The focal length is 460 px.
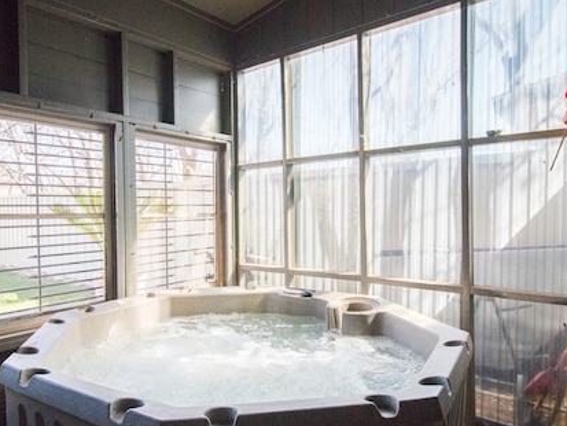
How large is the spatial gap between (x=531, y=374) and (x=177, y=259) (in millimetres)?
2298

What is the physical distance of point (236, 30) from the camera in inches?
142

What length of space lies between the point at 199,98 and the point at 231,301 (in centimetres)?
159

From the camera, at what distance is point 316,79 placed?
3.25m

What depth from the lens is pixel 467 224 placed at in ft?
8.53

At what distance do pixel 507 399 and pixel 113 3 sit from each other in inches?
125

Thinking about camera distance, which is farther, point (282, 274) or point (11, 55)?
point (282, 274)

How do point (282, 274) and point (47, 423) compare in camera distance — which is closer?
point (47, 423)

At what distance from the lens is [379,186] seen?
295 cm

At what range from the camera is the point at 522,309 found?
8.12 ft

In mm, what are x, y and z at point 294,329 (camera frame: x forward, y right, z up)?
(2585, 58, -658)

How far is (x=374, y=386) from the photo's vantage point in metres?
1.81

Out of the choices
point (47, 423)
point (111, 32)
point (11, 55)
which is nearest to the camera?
point (47, 423)

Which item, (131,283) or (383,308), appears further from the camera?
(131,283)

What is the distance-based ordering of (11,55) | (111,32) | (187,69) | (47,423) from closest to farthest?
(47,423) → (11,55) → (111,32) → (187,69)

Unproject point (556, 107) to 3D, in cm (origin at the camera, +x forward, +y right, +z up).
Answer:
(237, 133, 51)

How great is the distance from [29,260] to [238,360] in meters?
1.28

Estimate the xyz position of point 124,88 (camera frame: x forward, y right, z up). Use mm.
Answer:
(2830, -1000, 776)

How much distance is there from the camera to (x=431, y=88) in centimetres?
275

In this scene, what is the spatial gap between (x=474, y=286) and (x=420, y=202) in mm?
556

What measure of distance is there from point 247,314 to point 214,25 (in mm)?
2147

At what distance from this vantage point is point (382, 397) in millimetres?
1249

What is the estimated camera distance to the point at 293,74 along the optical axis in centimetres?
336
